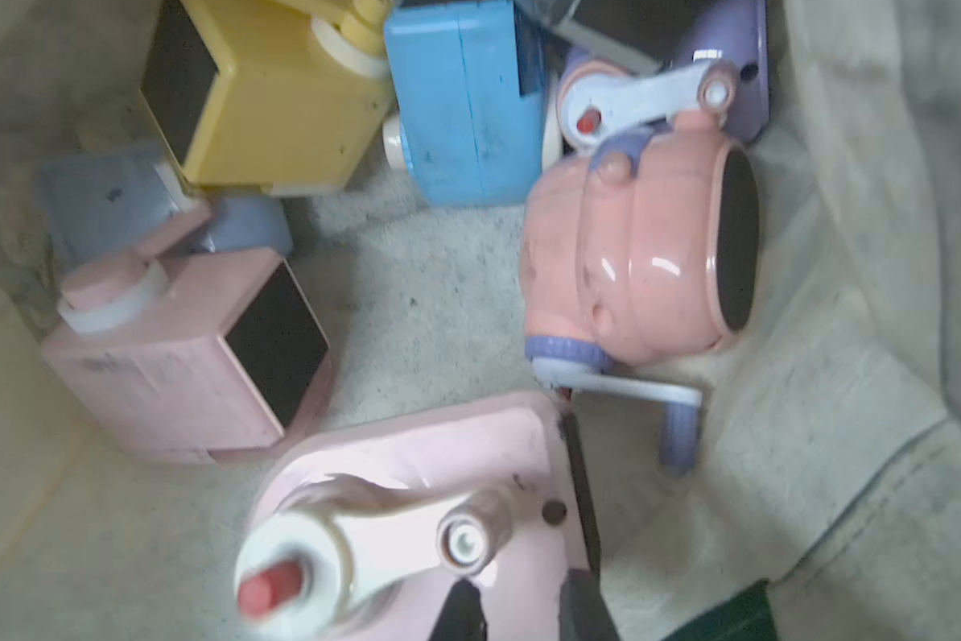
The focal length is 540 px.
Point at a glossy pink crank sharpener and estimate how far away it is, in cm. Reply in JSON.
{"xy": [406, 504], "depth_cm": 11.2}
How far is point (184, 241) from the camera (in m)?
0.215
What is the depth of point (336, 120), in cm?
20.5
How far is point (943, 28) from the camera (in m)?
0.065
